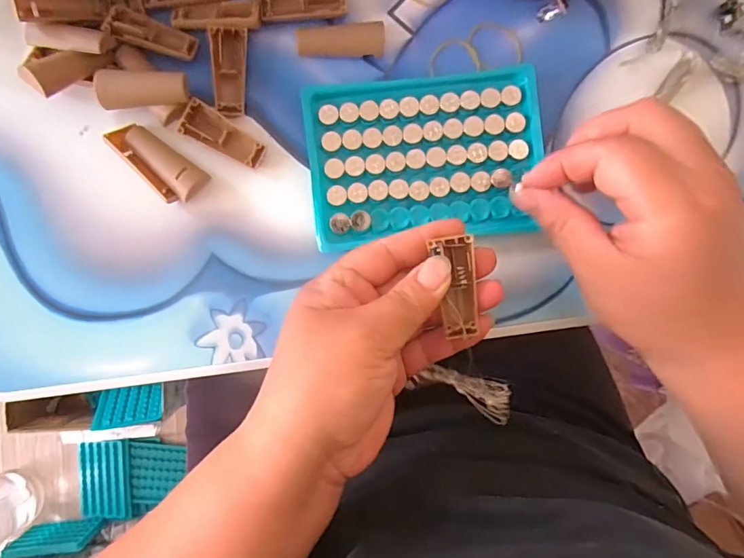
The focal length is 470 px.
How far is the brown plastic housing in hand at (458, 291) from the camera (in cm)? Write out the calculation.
Edge pixels: (450, 236), (465, 337)
Physical size ~ 5.0 cm
Size in the image = sqrt((465 - 450)**2 + (337 - 236)**2) = 102 px
Distance from the camera = focal length * physical size / size in the image = 470 * 5.0 / 102 = 23.0 cm
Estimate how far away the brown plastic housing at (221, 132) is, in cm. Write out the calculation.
Edge pixels: (182, 112), (264, 154)
Physical size ~ 5.3 cm
Size in the image = sqrt((264 - 182)**2 + (154 - 112)**2) = 92 px
Distance from the camera = focal length * physical size / size in the image = 470 * 5.3 / 92 = 27.1 cm
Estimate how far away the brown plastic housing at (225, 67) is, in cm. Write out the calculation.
Edge pixels: (227, 28), (227, 116)
Physical size ~ 5.1 cm
Size in the image = 116 - 28 = 88 px
Distance from the camera = focal length * physical size / size in the image = 470 * 5.1 / 88 = 27.2 cm
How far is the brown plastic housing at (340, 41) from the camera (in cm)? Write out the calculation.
Edge pixels: (295, 42), (385, 39)
Physical size ~ 5.2 cm
Size in the image = sqrt((385 - 295)**2 + (42 - 39)**2) = 90 px
Distance from the camera = focal length * physical size / size in the image = 470 * 5.2 / 90 = 27.2 cm
